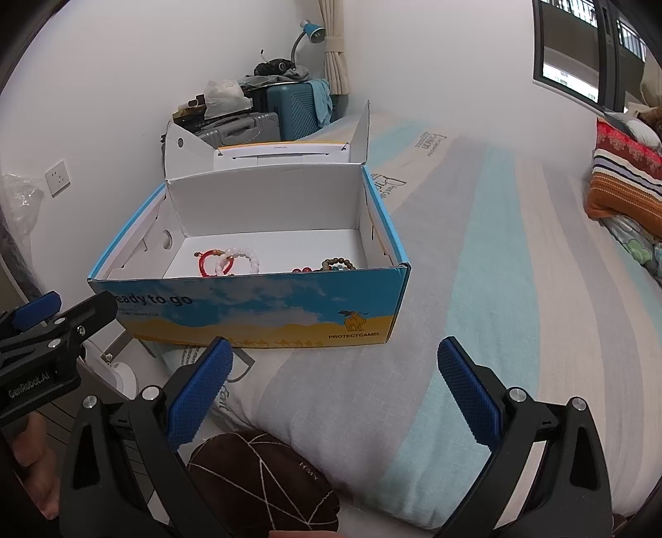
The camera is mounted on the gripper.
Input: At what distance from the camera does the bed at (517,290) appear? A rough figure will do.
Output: about 323 mm
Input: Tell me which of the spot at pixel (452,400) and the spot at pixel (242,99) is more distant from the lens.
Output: the spot at pixel (242,99)
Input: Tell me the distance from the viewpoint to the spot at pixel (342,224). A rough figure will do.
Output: about 427 mm
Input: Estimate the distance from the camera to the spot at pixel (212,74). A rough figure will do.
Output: about 752 mm
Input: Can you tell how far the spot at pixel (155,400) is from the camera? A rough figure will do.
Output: about 57 mm
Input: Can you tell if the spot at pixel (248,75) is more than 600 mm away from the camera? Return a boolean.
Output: true
